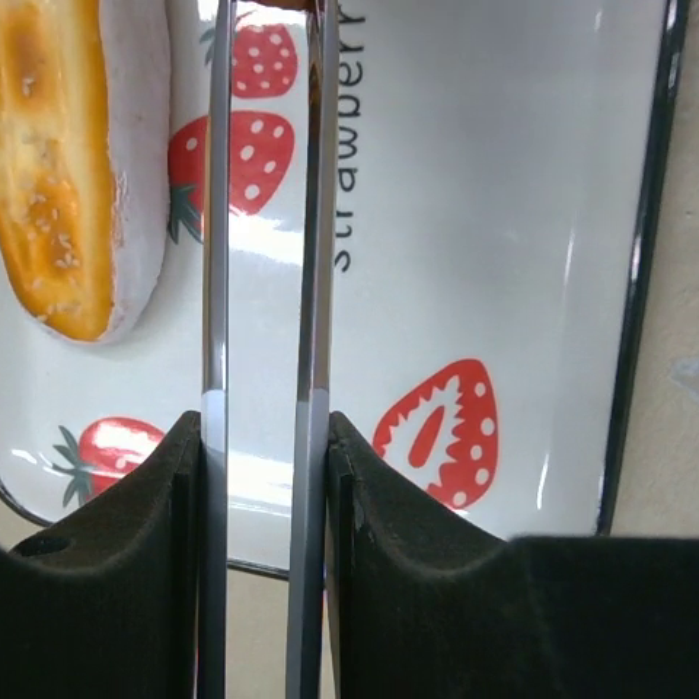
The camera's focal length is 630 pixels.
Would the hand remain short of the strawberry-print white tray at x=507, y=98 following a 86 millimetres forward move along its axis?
yes
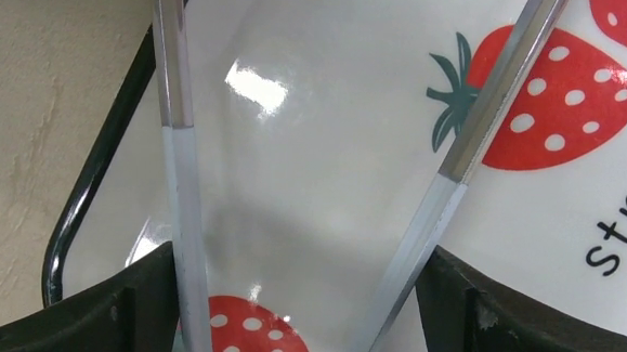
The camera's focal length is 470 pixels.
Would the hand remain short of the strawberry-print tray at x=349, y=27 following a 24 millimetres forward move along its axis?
yes
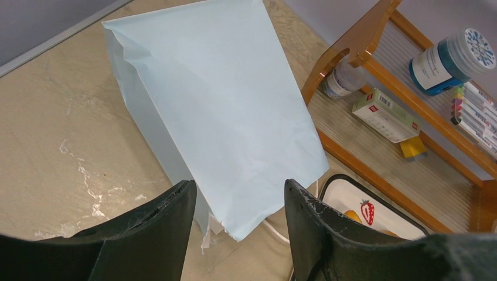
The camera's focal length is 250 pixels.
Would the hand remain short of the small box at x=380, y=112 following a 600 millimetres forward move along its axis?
no
